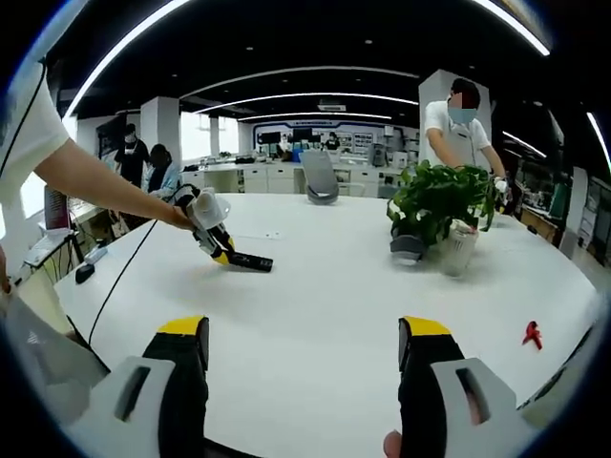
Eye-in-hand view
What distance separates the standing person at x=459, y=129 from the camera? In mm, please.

Measured from the camera, the standing person at x=459, y=129 is 810 mm away.

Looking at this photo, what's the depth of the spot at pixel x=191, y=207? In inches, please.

The camera sees the spot at pixel x=191, y=207 at a depth of 14.0 in.

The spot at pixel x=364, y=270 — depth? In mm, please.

The spot at pixel x=364, y=270 sits 480 mm from the camera.

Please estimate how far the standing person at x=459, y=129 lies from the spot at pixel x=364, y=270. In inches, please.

The actual distance between the standing person at x=459, y=129 and the spot at pixel x=364, y=270 is close to 42.7 in.

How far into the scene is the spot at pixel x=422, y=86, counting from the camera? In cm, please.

The spot at pixel x=422, y=86 appears at a camera distance of 201.5 cm.

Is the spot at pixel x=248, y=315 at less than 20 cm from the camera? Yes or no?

No.

